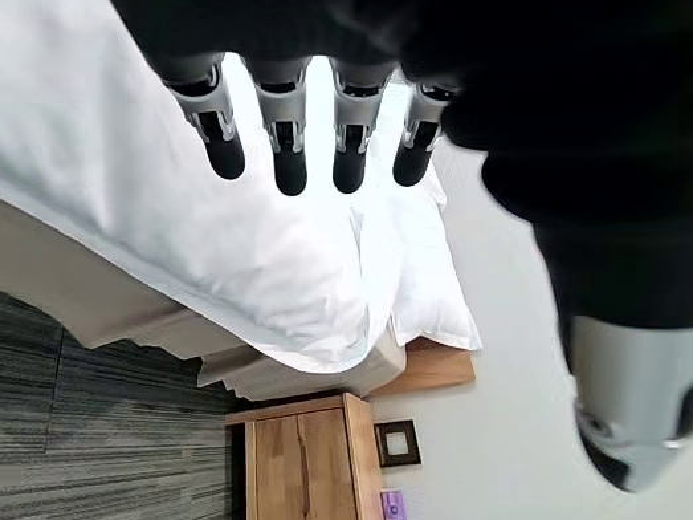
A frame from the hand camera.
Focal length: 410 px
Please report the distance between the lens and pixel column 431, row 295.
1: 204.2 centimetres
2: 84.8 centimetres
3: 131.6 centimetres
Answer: 3
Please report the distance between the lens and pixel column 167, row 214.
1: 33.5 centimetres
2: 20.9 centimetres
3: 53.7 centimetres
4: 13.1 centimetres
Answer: 1
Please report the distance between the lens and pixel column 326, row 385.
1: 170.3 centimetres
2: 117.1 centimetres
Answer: 2
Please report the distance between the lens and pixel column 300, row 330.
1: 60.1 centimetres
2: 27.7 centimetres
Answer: 1
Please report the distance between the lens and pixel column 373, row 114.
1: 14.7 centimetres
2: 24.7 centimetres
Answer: 1
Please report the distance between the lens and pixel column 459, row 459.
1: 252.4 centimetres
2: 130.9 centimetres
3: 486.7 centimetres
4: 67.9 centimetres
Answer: 2
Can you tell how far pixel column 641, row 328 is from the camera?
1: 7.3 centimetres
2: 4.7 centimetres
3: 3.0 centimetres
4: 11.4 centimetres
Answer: 4
